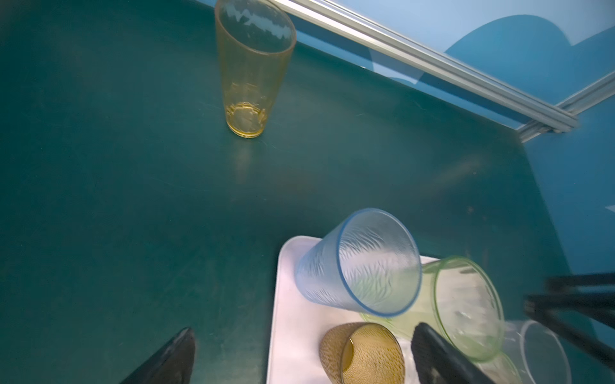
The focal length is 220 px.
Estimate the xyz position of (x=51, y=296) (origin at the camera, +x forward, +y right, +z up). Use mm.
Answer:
(205, -242, -77)

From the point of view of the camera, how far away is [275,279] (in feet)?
0.913

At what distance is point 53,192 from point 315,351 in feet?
1.117

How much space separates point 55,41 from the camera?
284 millimetres

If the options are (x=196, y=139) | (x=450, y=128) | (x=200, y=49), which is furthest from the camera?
(x=450, y=128)

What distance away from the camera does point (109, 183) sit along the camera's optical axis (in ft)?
0.823

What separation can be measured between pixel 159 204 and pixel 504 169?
2.482 feet

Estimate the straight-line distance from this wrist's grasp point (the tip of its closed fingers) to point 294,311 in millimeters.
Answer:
190

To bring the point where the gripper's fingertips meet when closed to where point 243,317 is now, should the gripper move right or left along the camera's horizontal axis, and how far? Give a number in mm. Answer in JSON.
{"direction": "left", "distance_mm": 70}

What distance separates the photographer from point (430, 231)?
396 mm

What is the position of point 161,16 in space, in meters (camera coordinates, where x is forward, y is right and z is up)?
(0.351, -0.231, 0.296)

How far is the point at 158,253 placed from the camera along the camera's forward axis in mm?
245

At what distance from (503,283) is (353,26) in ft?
1.778

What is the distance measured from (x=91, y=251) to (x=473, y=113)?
2.743 feet

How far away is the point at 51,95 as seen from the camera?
26.1 cm

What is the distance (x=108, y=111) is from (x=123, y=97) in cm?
2.8

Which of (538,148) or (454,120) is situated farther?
(538,148)

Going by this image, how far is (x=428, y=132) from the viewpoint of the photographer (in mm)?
493

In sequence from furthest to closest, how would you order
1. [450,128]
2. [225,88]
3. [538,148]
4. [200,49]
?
[538,148]
[450,128]
[200,49]
[225,88]

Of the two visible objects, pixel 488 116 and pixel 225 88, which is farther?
pixel 488 116

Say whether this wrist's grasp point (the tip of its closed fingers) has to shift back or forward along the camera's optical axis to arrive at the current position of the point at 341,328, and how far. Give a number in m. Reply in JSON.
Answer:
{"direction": "forward", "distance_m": 0.148}

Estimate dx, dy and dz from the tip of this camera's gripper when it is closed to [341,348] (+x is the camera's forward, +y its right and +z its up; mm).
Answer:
(121, 39, -78)

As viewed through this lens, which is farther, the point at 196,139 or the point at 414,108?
the point at 414,108

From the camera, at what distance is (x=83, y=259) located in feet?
0.726

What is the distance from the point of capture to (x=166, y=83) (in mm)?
316

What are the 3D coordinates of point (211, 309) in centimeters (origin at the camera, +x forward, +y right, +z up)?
(24.5, -10.4, -10.6)

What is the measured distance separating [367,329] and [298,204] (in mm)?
174
